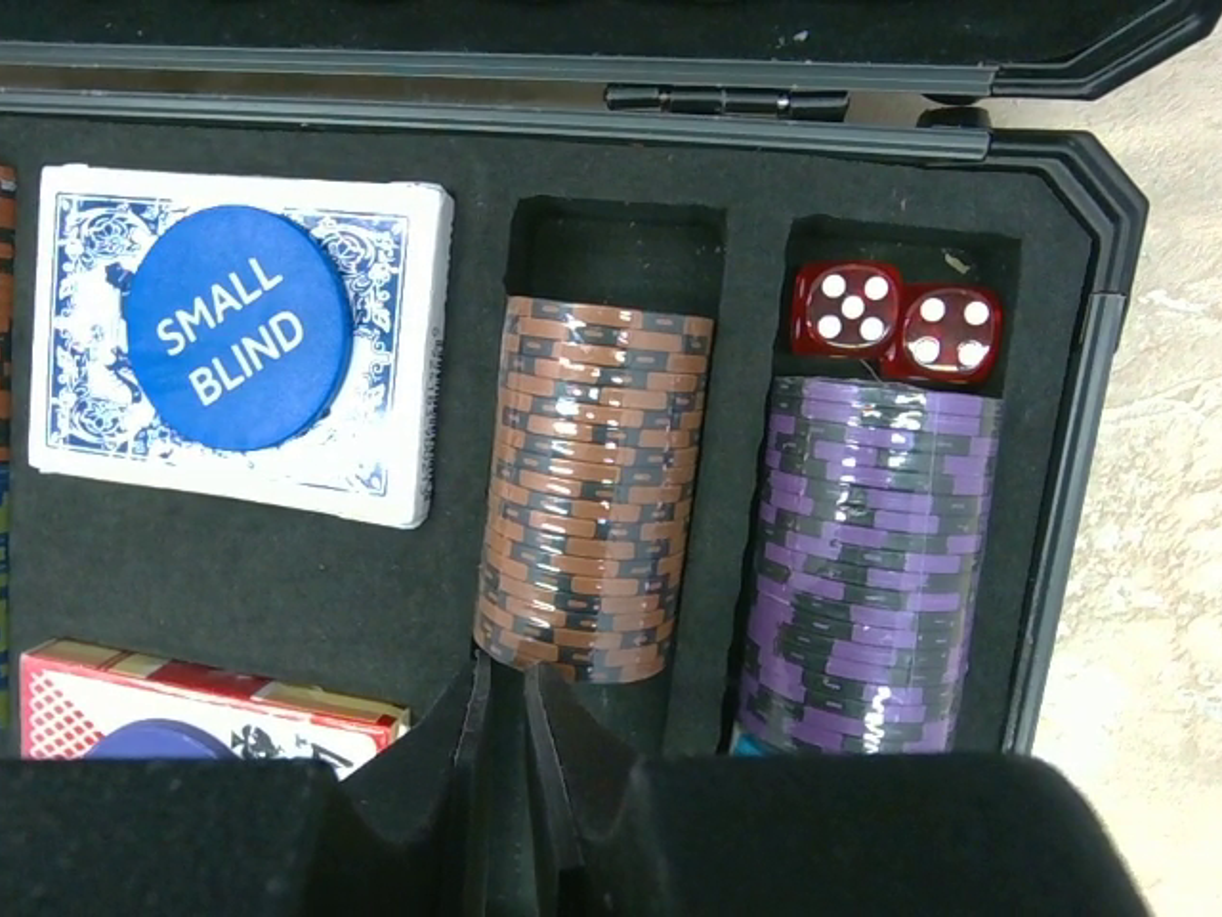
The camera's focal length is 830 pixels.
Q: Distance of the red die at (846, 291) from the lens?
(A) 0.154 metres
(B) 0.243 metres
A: A
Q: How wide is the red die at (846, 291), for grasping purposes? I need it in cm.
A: 1.9 centimetres.
